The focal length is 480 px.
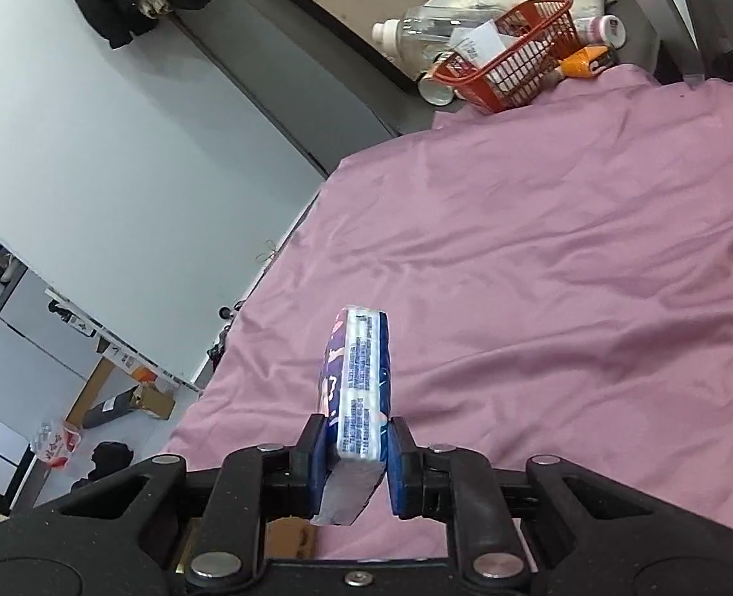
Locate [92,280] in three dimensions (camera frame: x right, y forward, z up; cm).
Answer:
(-82.5, 128.7, 5.6)

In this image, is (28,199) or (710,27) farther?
(28,199)

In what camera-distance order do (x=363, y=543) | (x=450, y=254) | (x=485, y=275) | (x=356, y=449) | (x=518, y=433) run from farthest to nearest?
(x=450, y=254)
(x=485, y=275)
(x=363, y=543)
(x=518, y=433)
(x=356, y=449)

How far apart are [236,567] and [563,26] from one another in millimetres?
652

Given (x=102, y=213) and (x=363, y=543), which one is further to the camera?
(x=102, y=213)

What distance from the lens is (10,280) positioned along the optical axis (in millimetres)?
1992

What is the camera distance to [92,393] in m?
2.262

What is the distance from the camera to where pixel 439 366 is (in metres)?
0.348

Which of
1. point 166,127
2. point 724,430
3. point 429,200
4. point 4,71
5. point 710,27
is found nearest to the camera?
point 724,430

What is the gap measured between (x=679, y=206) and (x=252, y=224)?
1.471 metres

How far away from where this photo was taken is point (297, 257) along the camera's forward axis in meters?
0.641

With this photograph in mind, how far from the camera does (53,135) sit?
1.149 m

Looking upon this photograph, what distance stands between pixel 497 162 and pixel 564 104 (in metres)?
0.105

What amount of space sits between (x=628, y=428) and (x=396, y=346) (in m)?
0.220

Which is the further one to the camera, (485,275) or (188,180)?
(188,180)

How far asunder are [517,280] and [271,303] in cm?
34.2

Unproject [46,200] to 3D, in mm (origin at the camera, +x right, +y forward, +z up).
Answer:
(-934, 1165, 292)

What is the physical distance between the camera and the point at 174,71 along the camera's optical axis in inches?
53.98

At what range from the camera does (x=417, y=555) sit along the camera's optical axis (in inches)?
11.03

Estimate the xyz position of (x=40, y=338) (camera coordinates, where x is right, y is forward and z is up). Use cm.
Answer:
(-169.9, 208.9, -20.4)

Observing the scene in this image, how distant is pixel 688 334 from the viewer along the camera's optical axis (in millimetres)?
235

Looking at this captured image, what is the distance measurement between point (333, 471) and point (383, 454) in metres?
0.014

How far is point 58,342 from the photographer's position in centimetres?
215.7
